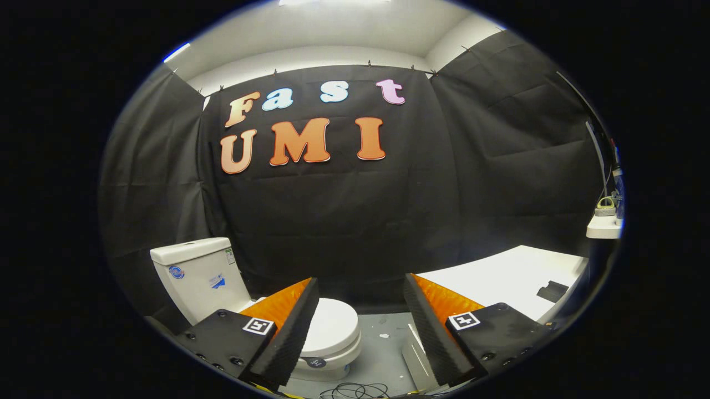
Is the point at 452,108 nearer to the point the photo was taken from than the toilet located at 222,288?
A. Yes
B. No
B
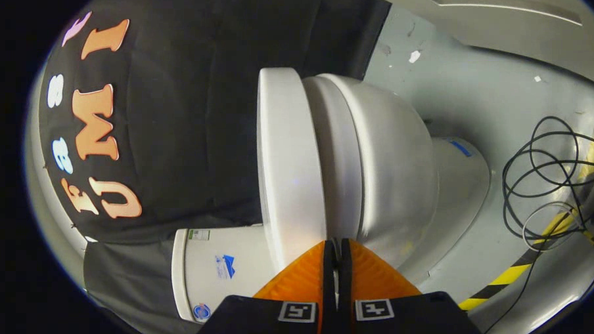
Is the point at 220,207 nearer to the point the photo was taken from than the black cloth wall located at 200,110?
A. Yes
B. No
B
